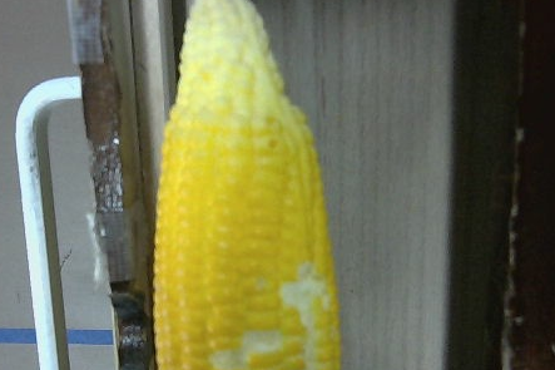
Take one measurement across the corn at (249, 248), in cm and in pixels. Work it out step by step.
Physical size: about 4.0 cm
Opposite edges: (156, 253), (328, 244)
Apparent size = sqrt((328 - 156)^2 + (253 - 244)^2) = 172 px
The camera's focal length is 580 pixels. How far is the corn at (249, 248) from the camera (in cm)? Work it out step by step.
Depth = focal length * physical size / apparent size = 580 * 4.0 / 172 = 13.5 cm
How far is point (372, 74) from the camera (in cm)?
22.2
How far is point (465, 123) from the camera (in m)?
0.223
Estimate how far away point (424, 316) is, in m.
0.237
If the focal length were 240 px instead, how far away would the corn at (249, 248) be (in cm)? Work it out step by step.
Depth = focal length * physical size / apparent size = 240 * 4.0 / 172 = 5.6 cm
